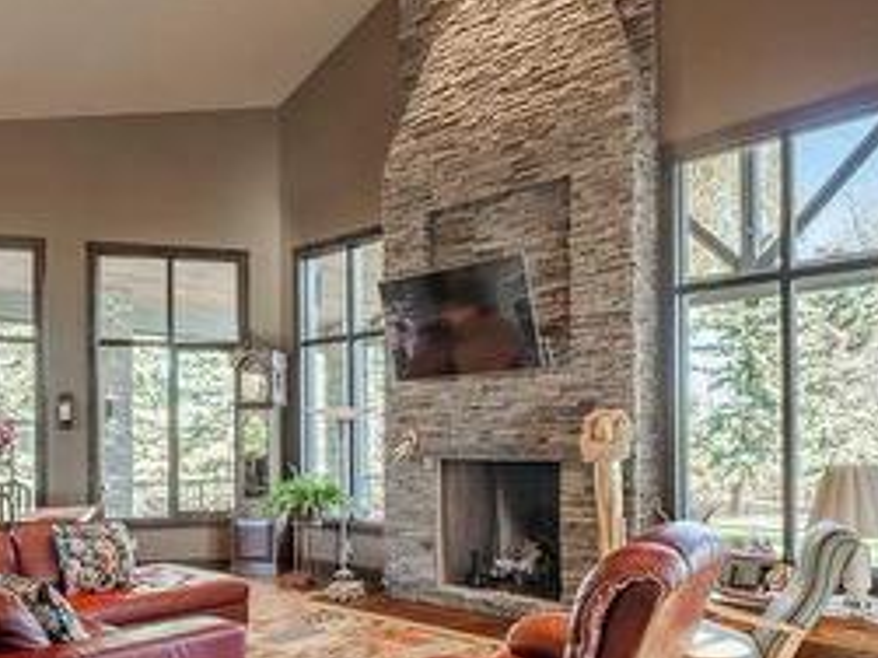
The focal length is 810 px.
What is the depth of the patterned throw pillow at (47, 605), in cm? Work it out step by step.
Endpoints: (20, 576), (77, 641)
True size ~ 30.6 cm
Size in the image = sqrt((77 - 20)**2 + (641 - 576)**2) = 86 px
Depth = focal length * true size / size in the image = 810 * 30.6 / 86 = 288.2 cm
